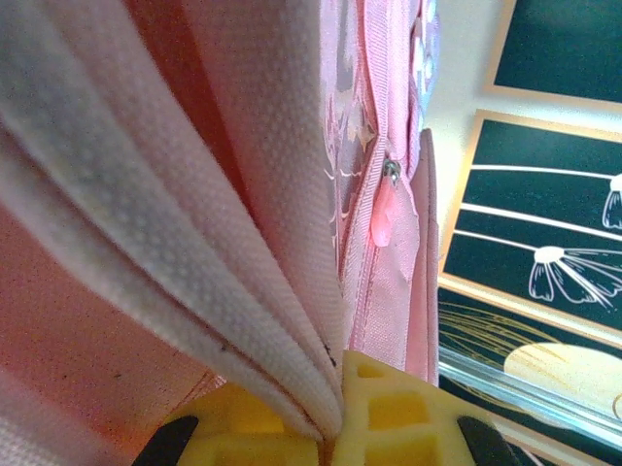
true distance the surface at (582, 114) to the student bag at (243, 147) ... 47.7 centimetres.
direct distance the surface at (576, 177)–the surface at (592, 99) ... 9.8 centimetres.
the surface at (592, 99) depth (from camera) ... 39.7 centimetres.
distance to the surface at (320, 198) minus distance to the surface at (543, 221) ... -45.4 centimetres.
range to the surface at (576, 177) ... 45.8 centimetres.
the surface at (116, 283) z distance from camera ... 4.7 centimetres.
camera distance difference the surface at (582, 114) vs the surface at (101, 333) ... 34.2 centimetres.
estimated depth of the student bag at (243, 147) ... 6.2 centimetres.
